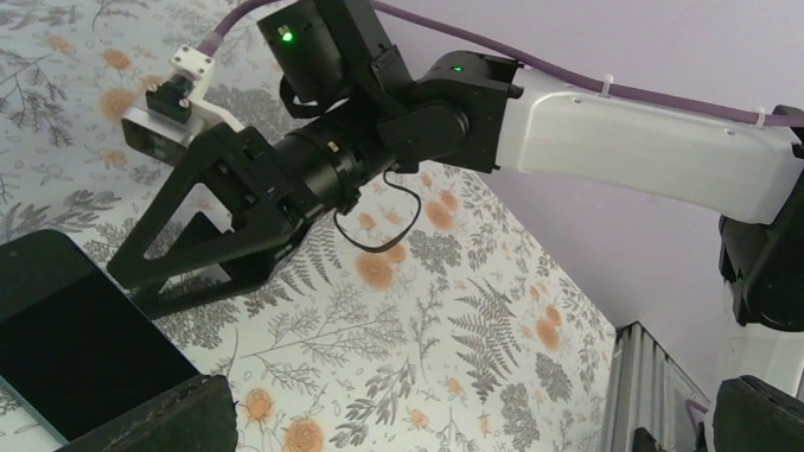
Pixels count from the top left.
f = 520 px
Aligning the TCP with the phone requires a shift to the left.
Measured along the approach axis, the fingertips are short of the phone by 15.0cm.
